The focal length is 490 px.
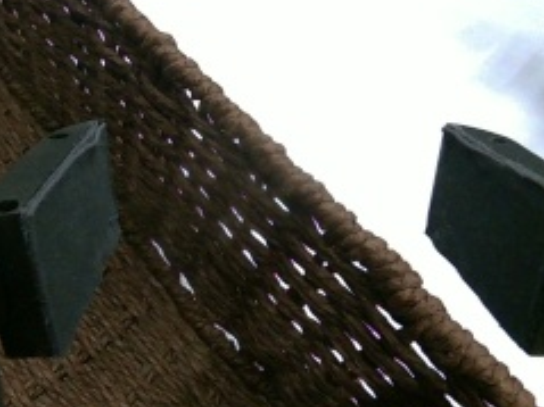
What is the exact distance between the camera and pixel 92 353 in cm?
20.0

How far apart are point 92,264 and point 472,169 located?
78 millimetres

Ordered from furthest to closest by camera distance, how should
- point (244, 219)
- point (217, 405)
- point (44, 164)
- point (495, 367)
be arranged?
1. point (217, 405)
2. point (244, 219)
3. point (495, 367)
4. point (44, 164)

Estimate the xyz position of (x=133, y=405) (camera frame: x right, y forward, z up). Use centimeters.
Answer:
(-5.6, 19.4, -8.1)

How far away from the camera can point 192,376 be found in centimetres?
20.9

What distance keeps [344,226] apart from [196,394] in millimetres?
116

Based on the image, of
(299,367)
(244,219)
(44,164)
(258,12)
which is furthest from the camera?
(258,12)

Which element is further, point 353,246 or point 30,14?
point 30,14

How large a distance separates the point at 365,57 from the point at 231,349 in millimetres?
257

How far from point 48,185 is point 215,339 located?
0.497ft

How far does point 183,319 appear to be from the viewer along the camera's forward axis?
22.0cm

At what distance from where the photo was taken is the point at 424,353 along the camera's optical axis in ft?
0.427

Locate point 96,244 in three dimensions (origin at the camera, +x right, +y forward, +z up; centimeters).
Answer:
(-3.6, 9.8, -0.8)

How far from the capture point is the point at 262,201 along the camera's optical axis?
14.8 centimetres

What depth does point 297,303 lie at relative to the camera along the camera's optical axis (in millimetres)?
163

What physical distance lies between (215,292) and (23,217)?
0.137 meters

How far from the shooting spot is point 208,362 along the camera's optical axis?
0.214 meters

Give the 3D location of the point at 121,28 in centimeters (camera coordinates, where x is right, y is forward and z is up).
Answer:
(-4.8, 15.4, 5.6)

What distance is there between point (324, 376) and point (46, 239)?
0.123 meters

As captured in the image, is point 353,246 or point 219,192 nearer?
point 353,246

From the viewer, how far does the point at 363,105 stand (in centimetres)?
34.9

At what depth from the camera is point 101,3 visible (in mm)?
155
